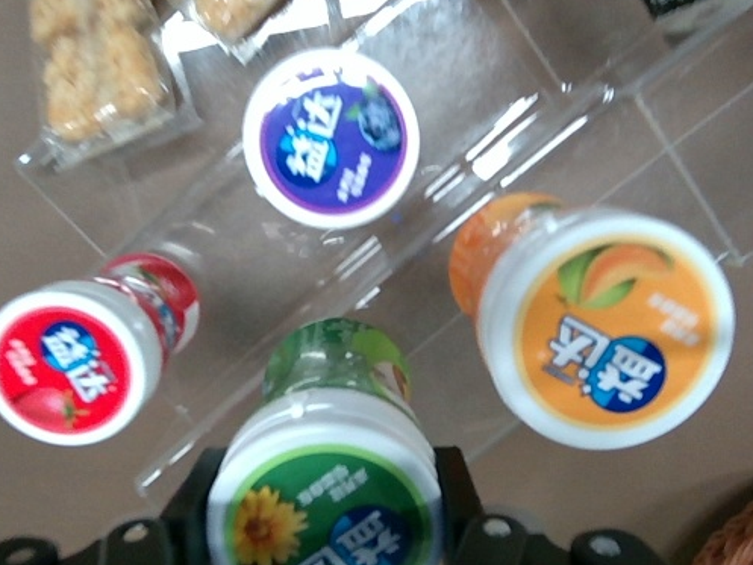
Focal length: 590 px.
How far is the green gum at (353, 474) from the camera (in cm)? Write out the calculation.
Physical span ≈ 4.8 cm
Endpoints: (217, 474), (437, 474)
Span in the image = 437 − 217 = 220 px
Distance from the camera = focal length × physical span ÷ span in the image = 590 × 4.8 ÷ 220 = 12.9 cm
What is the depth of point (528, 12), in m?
0.33
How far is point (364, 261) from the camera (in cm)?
35.9
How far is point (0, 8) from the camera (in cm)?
33.1
